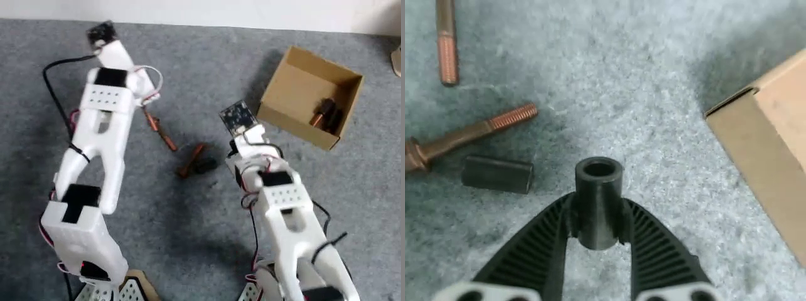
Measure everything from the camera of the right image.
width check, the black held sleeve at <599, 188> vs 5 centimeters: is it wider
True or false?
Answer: False
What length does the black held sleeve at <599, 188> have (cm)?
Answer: 3.9
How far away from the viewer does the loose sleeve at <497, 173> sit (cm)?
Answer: 14.9
